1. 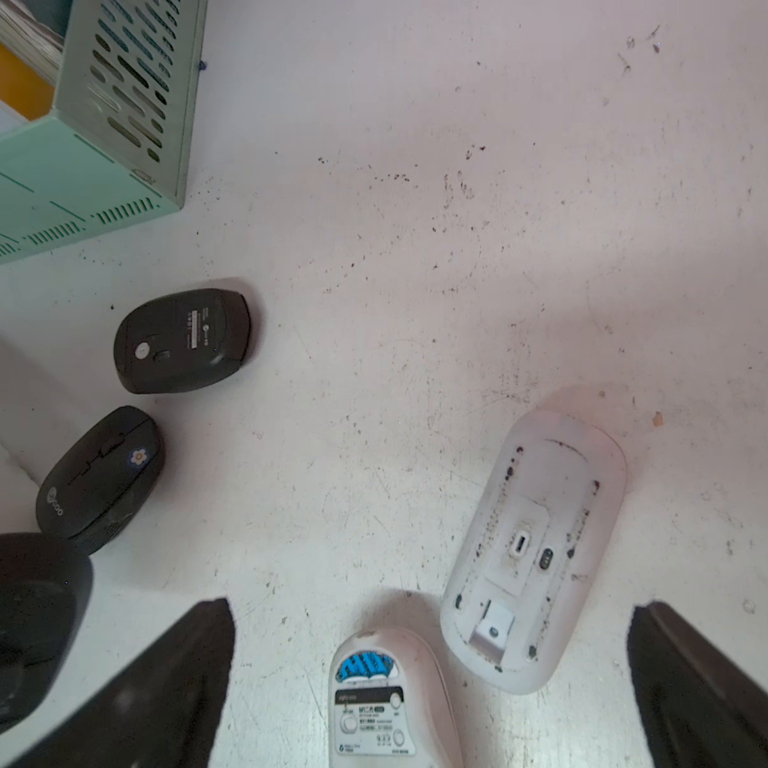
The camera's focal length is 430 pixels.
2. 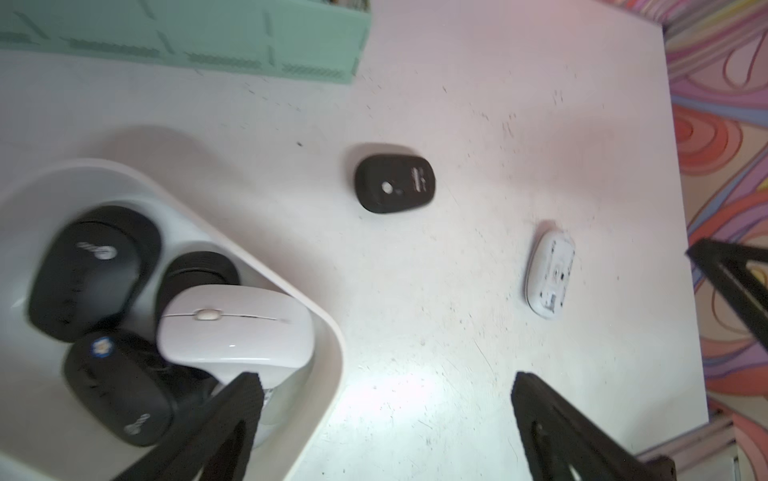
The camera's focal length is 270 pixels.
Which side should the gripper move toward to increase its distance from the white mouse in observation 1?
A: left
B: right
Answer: A
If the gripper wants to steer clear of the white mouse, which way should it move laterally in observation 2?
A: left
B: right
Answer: B
